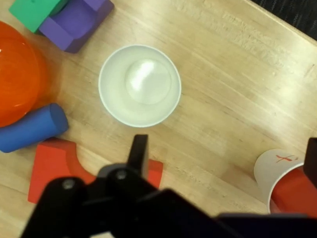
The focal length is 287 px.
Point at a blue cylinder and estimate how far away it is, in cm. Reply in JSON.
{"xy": [30, 126], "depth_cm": 32.9}
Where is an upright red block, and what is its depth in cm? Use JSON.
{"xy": [303, 194], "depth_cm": 26.5}
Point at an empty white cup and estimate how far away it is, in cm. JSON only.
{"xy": [139, 85], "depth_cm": 32.8}
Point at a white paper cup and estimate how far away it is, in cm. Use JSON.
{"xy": [271, 170], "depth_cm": 31.5}
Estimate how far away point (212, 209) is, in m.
0.388
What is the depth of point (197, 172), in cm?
37.9
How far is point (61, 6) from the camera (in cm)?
32.0
